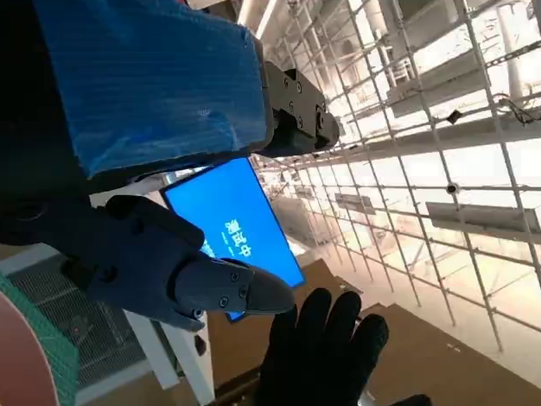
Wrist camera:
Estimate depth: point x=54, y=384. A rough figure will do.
0.3 m.
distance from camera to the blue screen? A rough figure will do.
1.3 m.
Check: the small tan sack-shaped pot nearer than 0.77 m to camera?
Not found.
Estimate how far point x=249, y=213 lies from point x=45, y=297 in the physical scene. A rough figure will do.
0.8 m.
